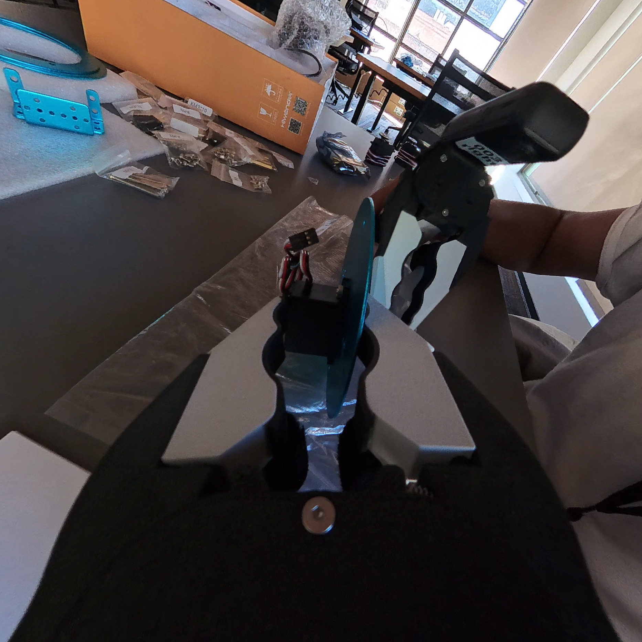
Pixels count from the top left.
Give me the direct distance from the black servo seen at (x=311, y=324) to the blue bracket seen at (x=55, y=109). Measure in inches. 11.2 in
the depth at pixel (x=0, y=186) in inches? 7.4 in
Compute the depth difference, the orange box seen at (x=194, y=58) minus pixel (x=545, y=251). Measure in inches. -2.2 in
